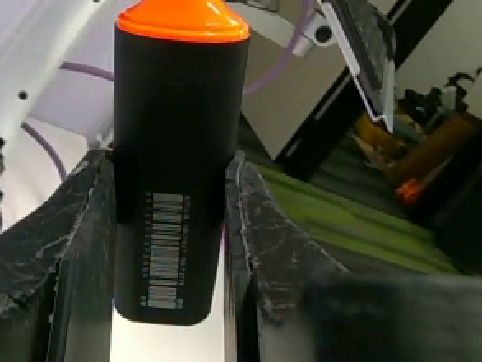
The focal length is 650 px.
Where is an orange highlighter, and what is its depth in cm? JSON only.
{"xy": [183, 41], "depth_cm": 12.6}
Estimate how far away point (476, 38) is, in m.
4.028
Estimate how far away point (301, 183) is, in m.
3.647
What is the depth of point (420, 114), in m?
4.280
